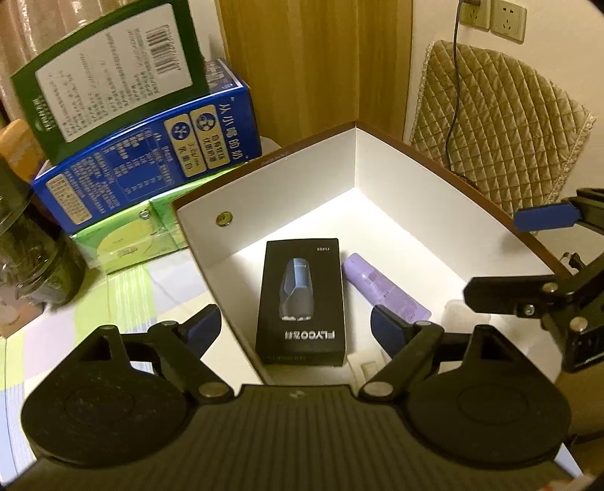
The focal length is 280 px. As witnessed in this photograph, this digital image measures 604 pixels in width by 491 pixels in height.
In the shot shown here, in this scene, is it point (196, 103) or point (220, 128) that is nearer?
point (196, 103)

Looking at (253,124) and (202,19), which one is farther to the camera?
(202,19)

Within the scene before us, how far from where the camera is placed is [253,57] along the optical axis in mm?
430

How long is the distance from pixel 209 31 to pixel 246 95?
0.970ft

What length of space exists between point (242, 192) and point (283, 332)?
15.6cm

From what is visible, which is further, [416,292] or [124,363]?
[416,292]

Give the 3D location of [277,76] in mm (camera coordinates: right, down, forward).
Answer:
(-38, -320, 481)

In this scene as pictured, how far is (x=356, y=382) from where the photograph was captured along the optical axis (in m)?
0.225

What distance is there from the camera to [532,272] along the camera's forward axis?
0.197m

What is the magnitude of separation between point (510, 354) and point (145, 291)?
1.268 feet

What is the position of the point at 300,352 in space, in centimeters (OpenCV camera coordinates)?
(0.3, 9.7, 23.1)

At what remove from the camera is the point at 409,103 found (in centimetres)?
71.7

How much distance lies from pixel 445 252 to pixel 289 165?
0.215m

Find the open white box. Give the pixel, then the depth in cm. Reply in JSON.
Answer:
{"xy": [396, 158], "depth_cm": 30.6}

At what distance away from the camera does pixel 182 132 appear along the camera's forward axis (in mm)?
265

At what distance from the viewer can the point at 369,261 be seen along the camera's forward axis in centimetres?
33.5

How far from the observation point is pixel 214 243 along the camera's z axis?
0.329 metres

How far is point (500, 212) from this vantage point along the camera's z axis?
217mm
